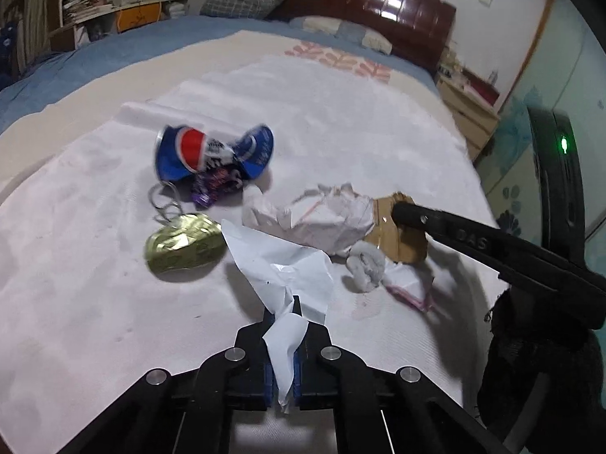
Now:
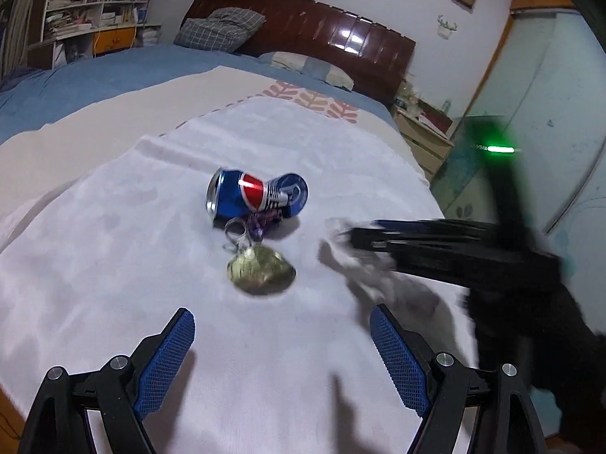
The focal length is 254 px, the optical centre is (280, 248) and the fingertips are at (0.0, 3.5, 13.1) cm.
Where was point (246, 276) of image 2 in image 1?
[161, 248]
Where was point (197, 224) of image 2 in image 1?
[140, 191]
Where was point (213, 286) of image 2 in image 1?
[126, 260]
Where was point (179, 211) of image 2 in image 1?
[131, 178]
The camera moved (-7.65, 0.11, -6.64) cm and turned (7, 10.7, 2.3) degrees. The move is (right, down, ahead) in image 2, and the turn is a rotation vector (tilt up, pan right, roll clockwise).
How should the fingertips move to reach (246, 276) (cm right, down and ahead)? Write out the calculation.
In image 1: (161, 248)
Lens distortion: small
Without the rotation = (161, 248) rotated by (-7, -10.7, -2.3) degrees = (96, 288)
Disparity in x = 96 − 246 = -150 px
Pixels from centre = 96 − 280 = -184 px
Depth = (focal length × move right − pixels from centre × move ahead) / disparity = (254 × (-7.65) − (-184) × (-6.64)) / (-150) = (-1943.1 − 1221.76) / (-150) = -3164.86 / (-150) = 21.1 cm
Right of the camera = (x − centre x) × depth / focal length = (246 − 280) × 21.1 / 254 = -2.8 cm
Down from the camera = (y − centre y) × depth / focal length = (276 − 248) × 21.1 / 254 = 2.3 cm
Offset = (right, down, depth) − fingertips = (-2.8, 2.3, 21.1) − (0.0, 3.5, 13.1) = (-2.8, -1.2, 8.0) cm
Would the fingertips close on that exact spot? no
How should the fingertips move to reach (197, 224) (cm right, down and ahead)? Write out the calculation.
In image 1: (140, 191)
Lens distortion: too large to triangulate
Depth ≈ 24.3 cm
Right of the camera ≈ -8.3 cm
Down from the camera ≈ -2.4 cm
Offset = (right, down, depth) − fingertips = (-8.3, -2.4, 24.3) − (0.0, 3.5, 13.1) = (-8.3, -5.9, 11.2) cm
Would the fingertips close on that exact spot? no
